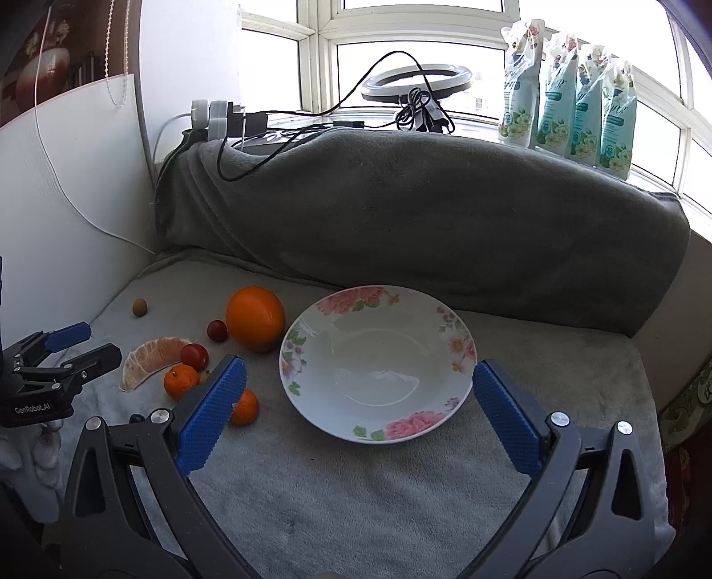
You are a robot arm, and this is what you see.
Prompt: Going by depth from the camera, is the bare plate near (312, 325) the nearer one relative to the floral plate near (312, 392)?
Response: no

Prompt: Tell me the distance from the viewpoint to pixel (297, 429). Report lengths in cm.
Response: 20.6

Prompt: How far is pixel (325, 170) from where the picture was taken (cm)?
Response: 26.0

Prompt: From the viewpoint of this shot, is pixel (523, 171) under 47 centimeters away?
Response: yes

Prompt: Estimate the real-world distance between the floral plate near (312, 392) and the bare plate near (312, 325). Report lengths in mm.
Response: 77

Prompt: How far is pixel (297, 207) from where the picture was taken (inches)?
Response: 11.5

